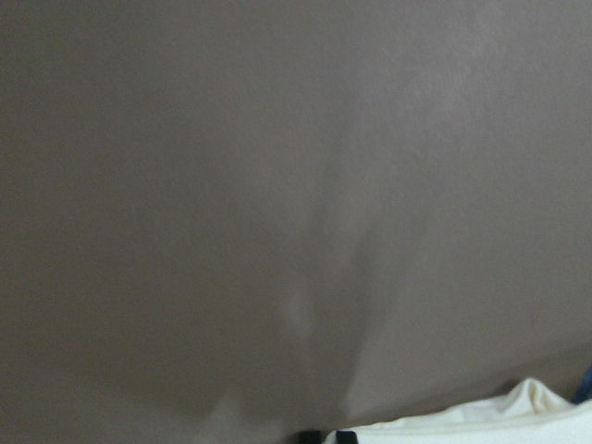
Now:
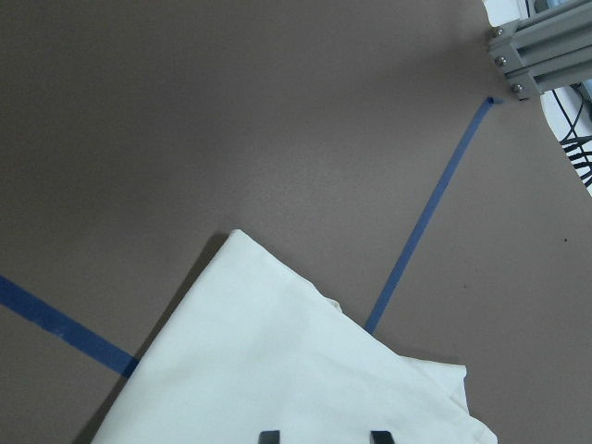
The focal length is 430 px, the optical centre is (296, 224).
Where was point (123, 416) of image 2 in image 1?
out of view
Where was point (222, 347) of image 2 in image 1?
out of view
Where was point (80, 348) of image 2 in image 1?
out of view
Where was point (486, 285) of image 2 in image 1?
out of view
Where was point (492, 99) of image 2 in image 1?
out of view
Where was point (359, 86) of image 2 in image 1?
out of view
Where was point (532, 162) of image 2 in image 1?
out of view
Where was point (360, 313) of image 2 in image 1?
out of view
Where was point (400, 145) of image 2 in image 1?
out of view
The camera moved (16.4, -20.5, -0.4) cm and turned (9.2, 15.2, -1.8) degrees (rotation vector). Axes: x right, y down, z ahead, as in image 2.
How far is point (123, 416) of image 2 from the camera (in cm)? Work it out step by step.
Match in image 1: out of view, so can't triangulate
Depth: about 21.5 cm
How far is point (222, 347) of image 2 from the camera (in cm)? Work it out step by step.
Match in image 1: out of view, so can't triangulate
Depth: about 24.7 cm
